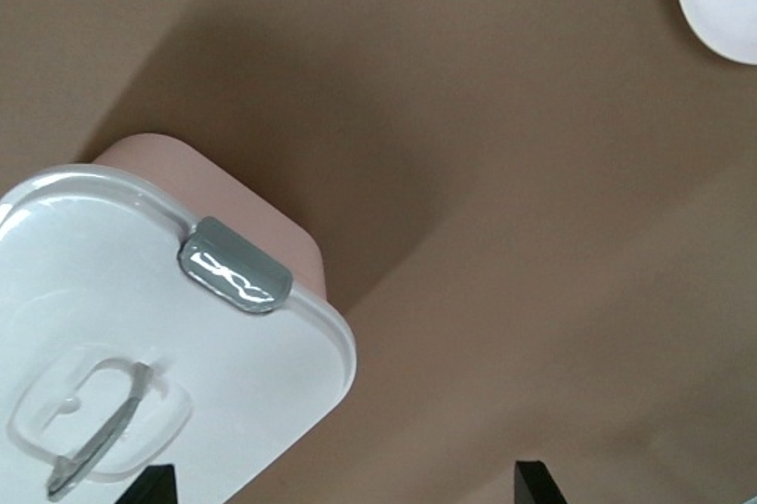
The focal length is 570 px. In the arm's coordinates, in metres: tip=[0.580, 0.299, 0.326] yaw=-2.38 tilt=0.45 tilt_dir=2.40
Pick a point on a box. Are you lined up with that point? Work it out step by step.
Box: pixel (99, 337)
Spot straight below the gripper: (349, 114)
Gap right in the picture: about -0.157 m
Gap up in the picture: about -0.086 m
Picture right, in the arm's axes = (cos(yaw), sin(yaw)) = (cos(-2.38), sin(-2.38)) = (-0.724, -0.690)
Picture up, in the arm's axes = (-sin(yaw), cos(yaw)) = (0.690, -0.724)
Move = gap right * picture right + gap up * picture up = -0.157 * (-0.724, -0.690) + (-0.086) * (0.690, -0.724) = (0.054, 0.171) m
Goal = tip + move = (0.580, 0.299) + (0.054, 0.171) = (0.634, 0.470) m
Length of the move = sqrt(0.054^2 + 0.171^2) = 0.179 m
Lined up (within 0.02 m)? 0.179 >= 0.02, so no
